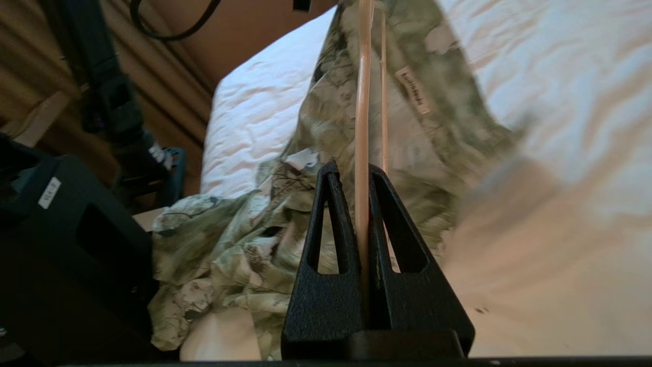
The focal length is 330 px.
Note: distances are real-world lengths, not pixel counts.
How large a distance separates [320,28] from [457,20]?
36.0 centimetres

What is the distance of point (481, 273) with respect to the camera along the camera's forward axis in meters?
0.303

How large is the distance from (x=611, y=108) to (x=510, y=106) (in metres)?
0.098

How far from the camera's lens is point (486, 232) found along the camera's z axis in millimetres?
323

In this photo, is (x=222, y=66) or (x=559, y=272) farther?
(x=222, y=66)

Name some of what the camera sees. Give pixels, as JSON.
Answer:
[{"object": "shirt", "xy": [326, 101]}, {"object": "hanger", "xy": [362, 127]}]

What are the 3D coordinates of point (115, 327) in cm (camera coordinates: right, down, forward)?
(-25.3, 17.2, 38.8)

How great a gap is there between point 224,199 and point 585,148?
47.1 centimetres

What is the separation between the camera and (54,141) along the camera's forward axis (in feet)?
5.141

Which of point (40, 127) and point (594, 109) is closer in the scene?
point (594, 109)

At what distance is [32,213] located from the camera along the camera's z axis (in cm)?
30.4

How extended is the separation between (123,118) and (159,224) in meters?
0.272

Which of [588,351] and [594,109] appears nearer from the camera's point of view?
[588,351]

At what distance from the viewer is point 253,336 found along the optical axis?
38.3cm

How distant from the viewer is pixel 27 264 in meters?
0.300

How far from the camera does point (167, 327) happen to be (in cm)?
44.6

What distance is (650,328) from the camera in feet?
0.748

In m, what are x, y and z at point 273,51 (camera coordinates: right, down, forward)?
(-0.137, -0.345, 0.848)
